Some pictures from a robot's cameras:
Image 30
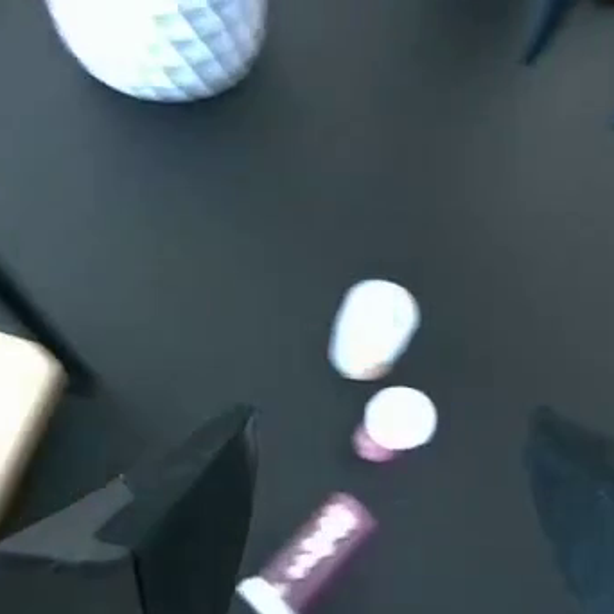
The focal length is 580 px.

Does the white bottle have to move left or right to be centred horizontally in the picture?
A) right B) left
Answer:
A) right
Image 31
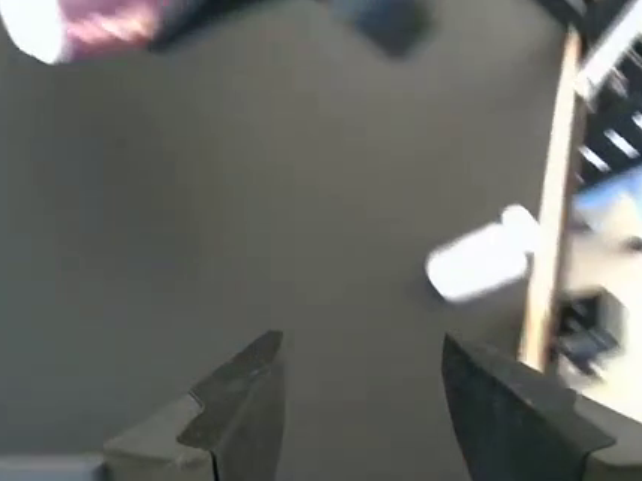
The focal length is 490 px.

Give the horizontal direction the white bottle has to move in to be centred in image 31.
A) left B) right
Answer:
A) left
